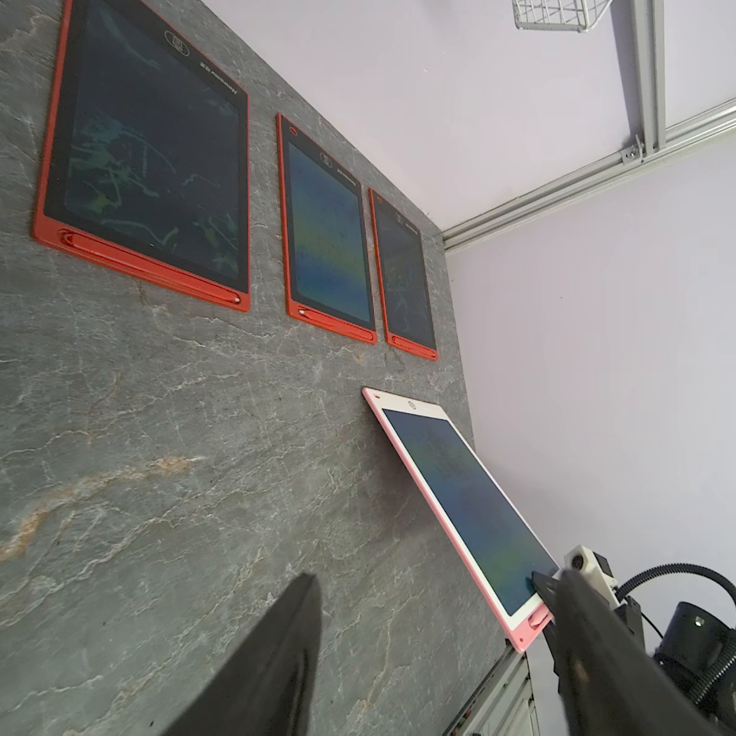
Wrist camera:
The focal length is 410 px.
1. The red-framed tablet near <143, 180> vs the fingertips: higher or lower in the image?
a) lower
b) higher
b
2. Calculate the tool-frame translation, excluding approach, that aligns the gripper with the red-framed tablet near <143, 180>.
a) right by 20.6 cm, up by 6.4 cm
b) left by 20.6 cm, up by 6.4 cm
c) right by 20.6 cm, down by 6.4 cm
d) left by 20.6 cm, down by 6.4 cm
b
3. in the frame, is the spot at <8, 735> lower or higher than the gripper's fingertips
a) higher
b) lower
b
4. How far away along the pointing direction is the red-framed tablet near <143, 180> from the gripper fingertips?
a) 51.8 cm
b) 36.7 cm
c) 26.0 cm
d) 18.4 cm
c
